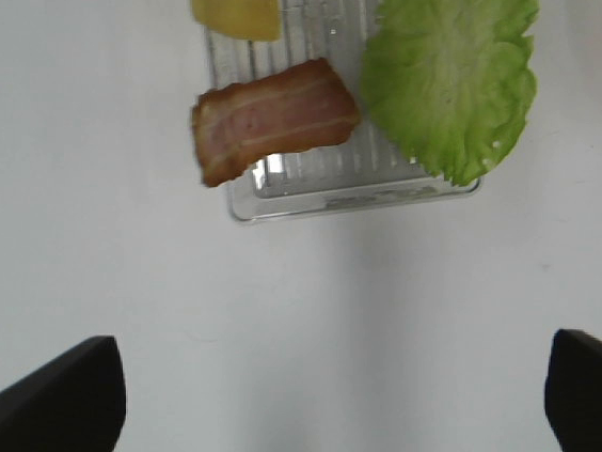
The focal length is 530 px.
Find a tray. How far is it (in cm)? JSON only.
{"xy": [364, 172], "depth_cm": 31.6}
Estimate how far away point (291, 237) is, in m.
0.321
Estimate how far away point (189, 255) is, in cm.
32.2
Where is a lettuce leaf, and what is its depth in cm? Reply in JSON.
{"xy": [449, 84], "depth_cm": 27.5}
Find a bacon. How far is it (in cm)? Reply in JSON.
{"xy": [298, 110], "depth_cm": 30.5}
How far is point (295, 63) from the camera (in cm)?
30.6
